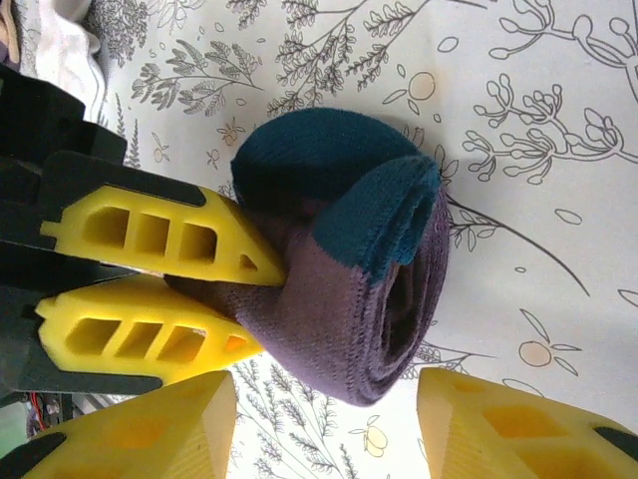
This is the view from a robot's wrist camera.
camera to pixel (586, 41) distance pls
Tell me briefly.
The z-distance from the camera to pixel (586, 41) is 98 mm.
Depth-wise, which is further back, pixel (232, 139) or the rolled sock located at (339, 289)? Answer in a sentence.
Comparing how far pixel (232, 139) and the rolled sock located at (339, 289) are from the camera, the farther is pixel (232, 139).
please estimate depth for pixel (348, 346)
Answer in a sentence.
From the look of it, pixel (348, 346) is 91 mm from the camera.
Tell me the distance between the camera and pixel (476, 381). Tell me briefly.
Pixel (476, 381) sits 81 mm from the camera.
Based on this photo, what's the distance between pixel (348, 346) and the rolled sock located at (339, 289)? Answer in a sentence.
The direct distance between pixel (348, 346) and the rolled sock located at (339, 289) works out to 13 mm.
